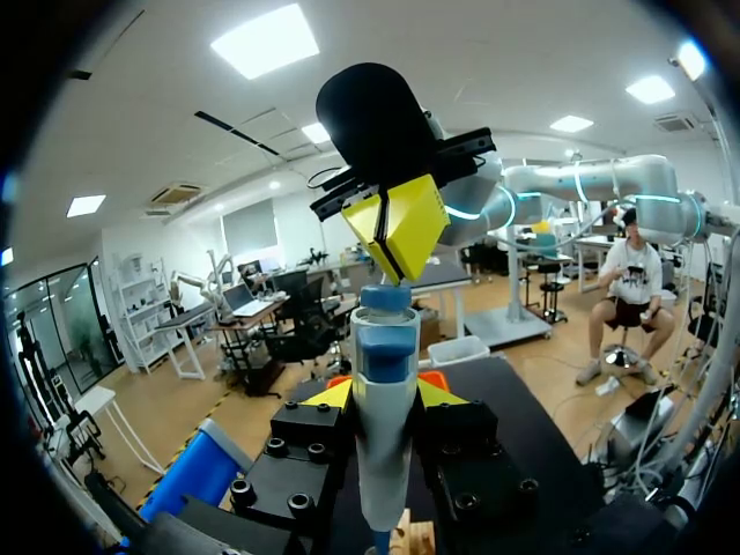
[request] Estimate the camera's range to point (191, 269).
A: 4.21 metres
B: 2.62 metres
[reply] A
[request] Tell me the distance from the viewpoint to point (235, 280).
A: 20.40 metres
B: 2.77 metres
C: 10.49 metres
D: 5.39 metres
[reply] B
[request] Distance of point (505, 158) from the lens?
A: 4.60 metres
B: 6.88 metres
[reply] A
[request] Taking depth into account, what's the distance between point (253, 162) and point (191, 269)?
A: 5.02 metres
B: 13.92 metres
C: 3.01 metres
D: 8.36 metres
[reply] C
[request] What is the distance between the camera and point (305, 103)?
A: 1.10 metres
B: 1.82 metres
[reply] B
[request] Range to point (394, 80)?
A: 0.04 metres
B: 0.12 metres
C: 0.06 metres
[reply] B
[request] Please report the distance between the lens and point (184, 258).
A: 5.74 metres
B: 4.04 metres
C: 11.61 metres
D: 8.17 metres
[reply] B
